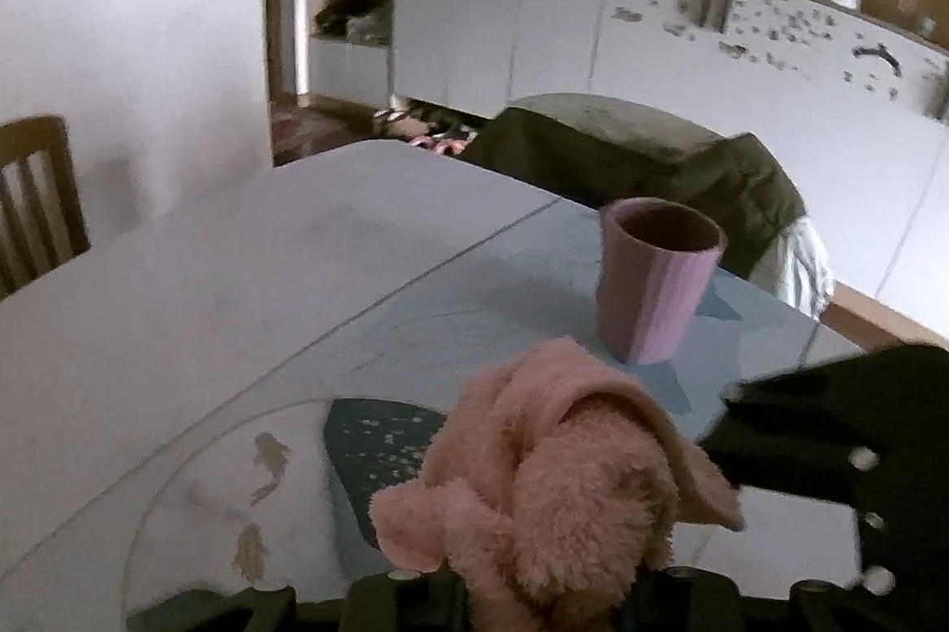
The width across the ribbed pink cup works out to 76 mm.
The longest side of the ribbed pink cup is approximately 117 mm.
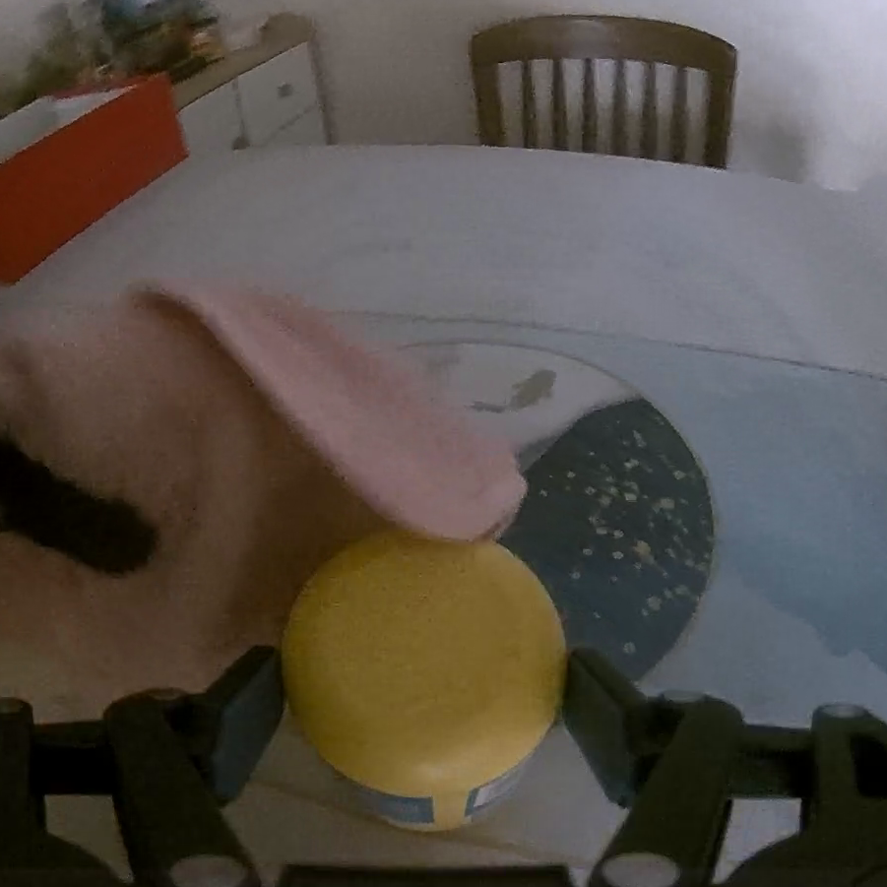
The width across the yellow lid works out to 53 mm.
